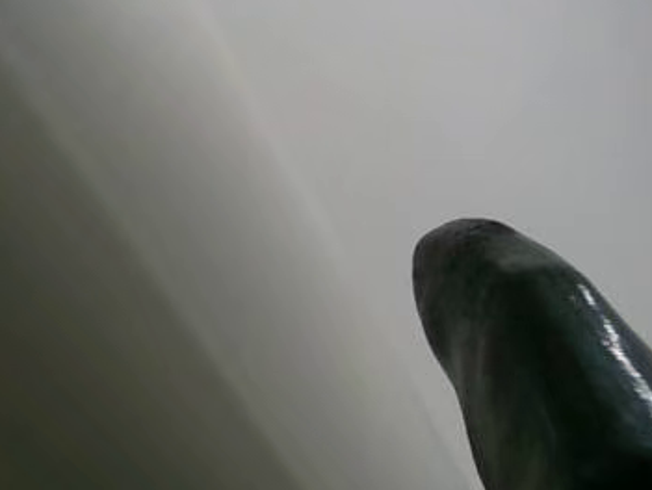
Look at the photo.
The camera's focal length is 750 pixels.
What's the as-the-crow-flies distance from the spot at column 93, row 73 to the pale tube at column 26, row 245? Roughly 0.6 in
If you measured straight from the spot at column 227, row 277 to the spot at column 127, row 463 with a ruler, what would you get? Roughly 0.8 in
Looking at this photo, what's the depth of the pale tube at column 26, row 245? Roughly 2.3 in
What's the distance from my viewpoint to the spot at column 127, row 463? Roughly 2.9 in
